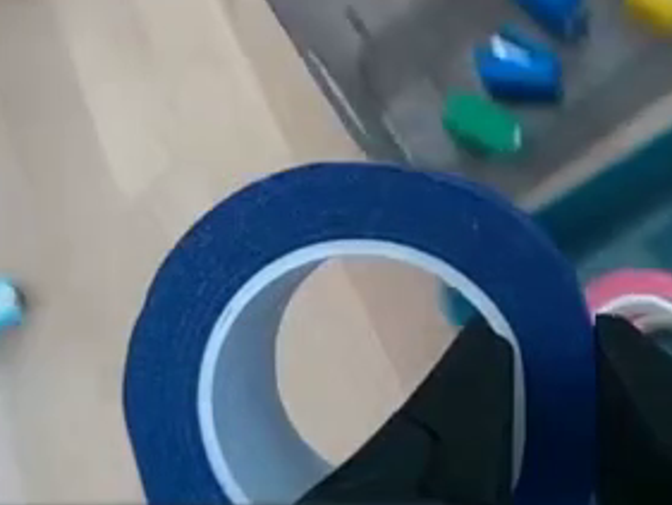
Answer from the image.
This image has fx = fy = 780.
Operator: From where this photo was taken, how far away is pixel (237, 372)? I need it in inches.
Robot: 4.4 inches from the camera.
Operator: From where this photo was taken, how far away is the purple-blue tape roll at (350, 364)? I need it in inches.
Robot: 14.4 inches from the camera.
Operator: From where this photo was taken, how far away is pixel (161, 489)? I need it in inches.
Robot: 4.3 inches from the camera.
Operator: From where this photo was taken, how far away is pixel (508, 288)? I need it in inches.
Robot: 3.6 inches from the camera.
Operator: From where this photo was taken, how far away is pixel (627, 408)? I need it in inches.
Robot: 3.0 inches from the camera.
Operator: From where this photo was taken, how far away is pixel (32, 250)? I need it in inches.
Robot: 18.1 inches from the camera.
